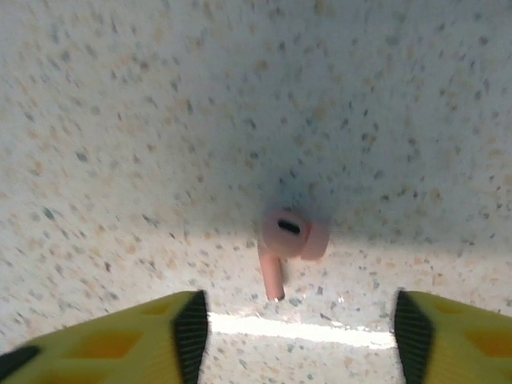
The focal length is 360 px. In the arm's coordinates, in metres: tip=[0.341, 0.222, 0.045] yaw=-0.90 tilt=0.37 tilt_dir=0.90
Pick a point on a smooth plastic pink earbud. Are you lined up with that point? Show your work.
Smooth plastic pink earbud: at (290, 236)
Where the gripper would land: (308, 264)
Gap right in the picture ≈ -0.004 m
Gap up in the picture ≈ 0.014 m
Picture right, in the arm's axes = (cos(yaw), sin(yaw)) = (cos(-0.90), sin(-0.90)) = (0.622, -0.783)
Picture up, in the arm's axes = (-sin(yaw), cos(yaw)) = (0.783, 0.622)
Move = gap right · picture right + gap up · picture up = -0.004 · (0.622, -0.783) + 0.014 · (0.783, 0.622) = (0.008, 0.012) m
Goal = tip + move = (0.341, 0.222) + (0.008, 0.012) = (0.349, 0.234) m
Distance to move = √(0.008² + 0.012²) = 0.014 m
Lined up (within 0.02 m)? 0.014 < 0.02, so yes
